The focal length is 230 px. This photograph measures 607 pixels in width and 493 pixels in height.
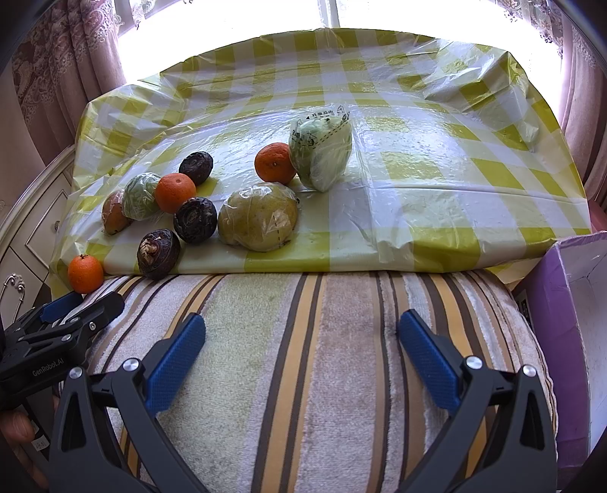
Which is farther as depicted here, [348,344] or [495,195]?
[495,195]

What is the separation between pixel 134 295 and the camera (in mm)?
142

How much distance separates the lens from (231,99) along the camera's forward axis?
18.43 inches

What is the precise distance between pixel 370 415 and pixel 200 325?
0.290ft

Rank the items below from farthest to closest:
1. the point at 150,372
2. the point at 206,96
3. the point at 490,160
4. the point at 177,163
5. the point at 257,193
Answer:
the point at 206,96, the point at 177,163, the point at 490,160, the point at 257,193, the point at 150,372

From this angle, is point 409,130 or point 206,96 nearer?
point 409,130

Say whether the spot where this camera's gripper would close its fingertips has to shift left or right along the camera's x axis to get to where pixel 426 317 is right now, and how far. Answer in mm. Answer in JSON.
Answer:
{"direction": "right", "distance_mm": 65}

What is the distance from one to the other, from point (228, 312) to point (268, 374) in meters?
0.045

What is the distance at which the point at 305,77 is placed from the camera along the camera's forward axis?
45.0 cm

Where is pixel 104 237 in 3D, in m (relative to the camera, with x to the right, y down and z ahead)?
(-0.241, -0.016, 0.208)

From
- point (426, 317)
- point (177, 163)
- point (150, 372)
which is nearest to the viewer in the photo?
point (150, 372)

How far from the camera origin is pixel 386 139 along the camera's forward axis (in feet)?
0.789

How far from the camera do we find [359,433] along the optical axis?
0.067 m

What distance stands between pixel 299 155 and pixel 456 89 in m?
0.403

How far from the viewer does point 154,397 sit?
5.6 centimetres

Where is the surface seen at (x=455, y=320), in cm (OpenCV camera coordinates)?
(8.5, 3.9, 10.6)

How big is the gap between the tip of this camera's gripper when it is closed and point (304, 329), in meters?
0.022

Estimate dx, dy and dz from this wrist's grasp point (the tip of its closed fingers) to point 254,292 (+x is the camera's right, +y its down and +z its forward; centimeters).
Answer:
(-2.9, -1.2, 0.5)

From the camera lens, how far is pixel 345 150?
167mm

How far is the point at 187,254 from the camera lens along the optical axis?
16.9 cm

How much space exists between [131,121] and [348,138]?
525mm

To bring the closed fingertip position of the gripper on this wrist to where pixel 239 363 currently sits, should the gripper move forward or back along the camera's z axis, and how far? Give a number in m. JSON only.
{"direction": "back", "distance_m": 0.034}

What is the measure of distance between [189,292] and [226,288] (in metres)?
0.026

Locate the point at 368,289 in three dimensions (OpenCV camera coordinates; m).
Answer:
(0.038, 0.023, 0.131)

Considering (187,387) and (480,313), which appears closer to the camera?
(187,387)

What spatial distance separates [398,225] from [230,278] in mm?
121

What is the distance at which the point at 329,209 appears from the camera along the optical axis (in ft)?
0.580
